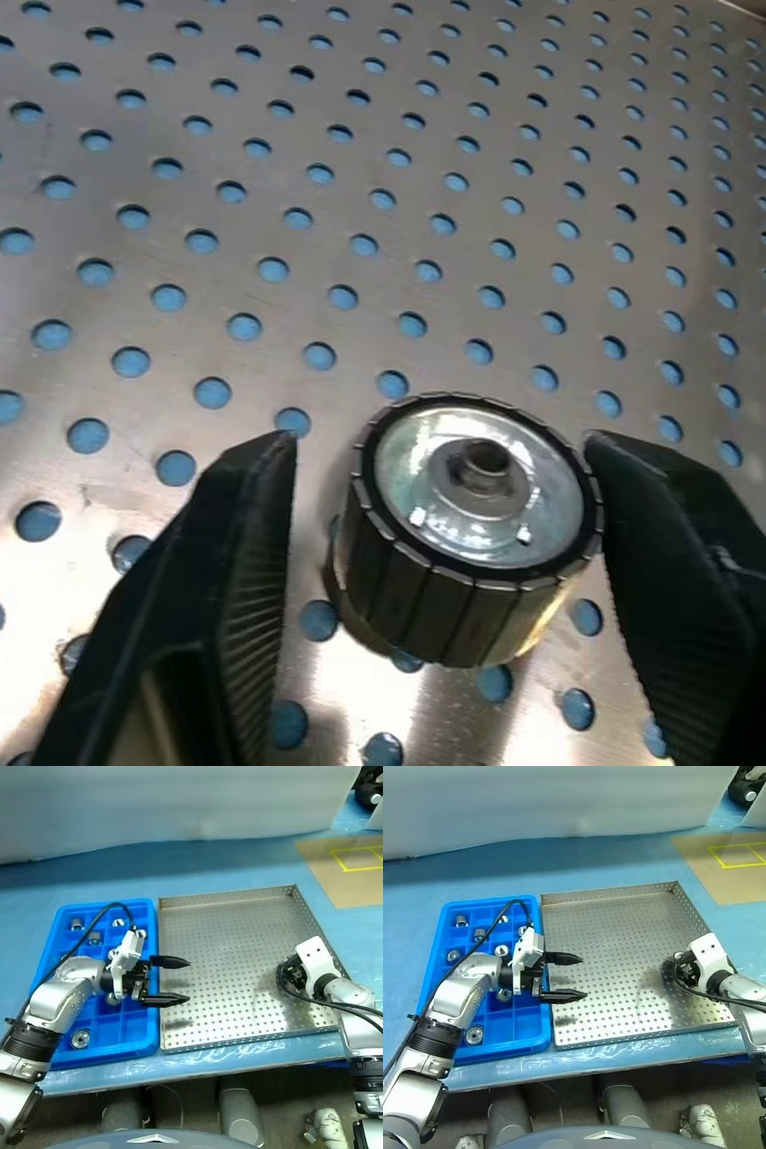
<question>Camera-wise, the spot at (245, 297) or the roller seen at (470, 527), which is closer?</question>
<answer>roller seen at (470, 527)</answer>
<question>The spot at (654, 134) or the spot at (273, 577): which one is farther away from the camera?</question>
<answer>spot at (654, 134)</answer>
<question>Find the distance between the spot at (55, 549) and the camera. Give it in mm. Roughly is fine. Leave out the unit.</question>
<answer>104</answer>
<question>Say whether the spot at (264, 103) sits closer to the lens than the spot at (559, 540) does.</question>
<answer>no</answer>
